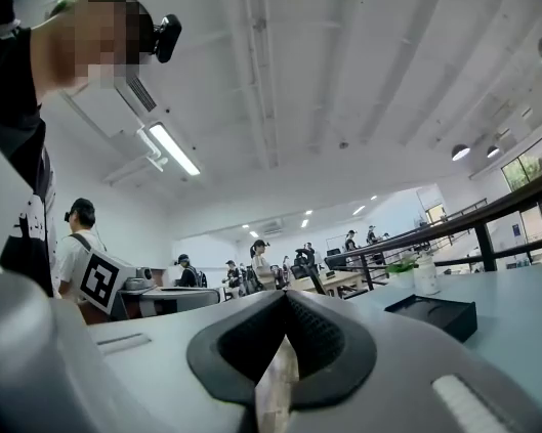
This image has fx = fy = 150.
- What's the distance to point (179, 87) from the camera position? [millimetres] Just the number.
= 1658
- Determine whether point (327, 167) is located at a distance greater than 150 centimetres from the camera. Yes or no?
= Yes.
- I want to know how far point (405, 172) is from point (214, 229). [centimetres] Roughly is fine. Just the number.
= 546
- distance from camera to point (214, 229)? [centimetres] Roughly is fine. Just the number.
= 362
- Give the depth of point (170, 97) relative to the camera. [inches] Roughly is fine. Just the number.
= 69
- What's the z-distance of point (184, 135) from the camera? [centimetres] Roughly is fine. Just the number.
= 245
